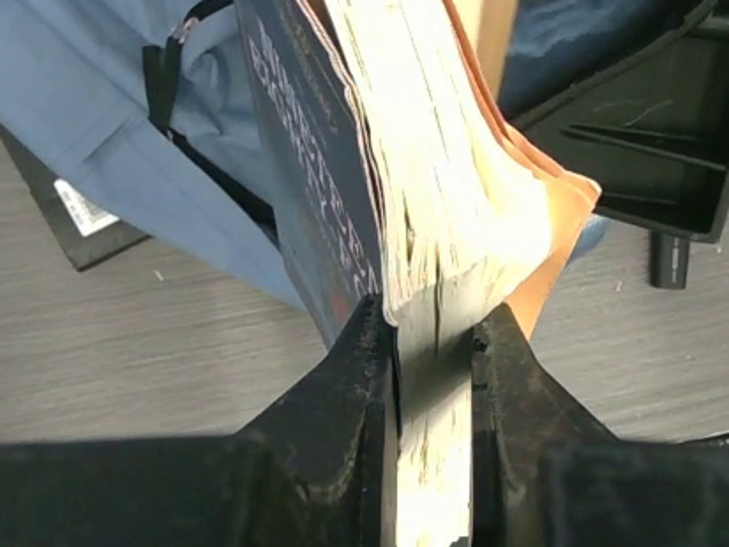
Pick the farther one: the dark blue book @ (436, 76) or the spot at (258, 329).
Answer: The spot at (258, 329), it's more distant.
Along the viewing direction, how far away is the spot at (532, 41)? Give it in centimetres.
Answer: The spot at (532, 41) sits about 20.4 centimetres away.
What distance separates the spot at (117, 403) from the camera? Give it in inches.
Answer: Its depth is about 18.7 inches.
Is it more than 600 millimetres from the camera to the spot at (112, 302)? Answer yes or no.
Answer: no
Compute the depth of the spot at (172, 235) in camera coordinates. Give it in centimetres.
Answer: 42.9 centimetres, roughly.
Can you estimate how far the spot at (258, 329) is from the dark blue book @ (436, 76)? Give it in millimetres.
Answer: Somewhere around 372 millimetres.
